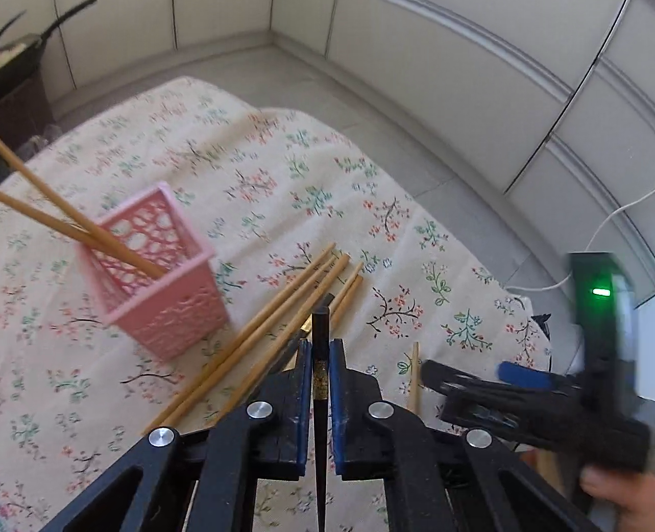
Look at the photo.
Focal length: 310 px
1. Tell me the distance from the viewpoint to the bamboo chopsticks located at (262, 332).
24.3 centimetres
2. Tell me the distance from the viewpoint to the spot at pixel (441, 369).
19.1 centimetres
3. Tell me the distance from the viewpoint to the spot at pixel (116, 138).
33.2 centimetres
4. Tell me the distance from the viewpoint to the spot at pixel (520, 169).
59.8 centimetres
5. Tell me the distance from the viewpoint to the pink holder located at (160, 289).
15.1 centimetres
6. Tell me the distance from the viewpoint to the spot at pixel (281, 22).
96.2 centimetres
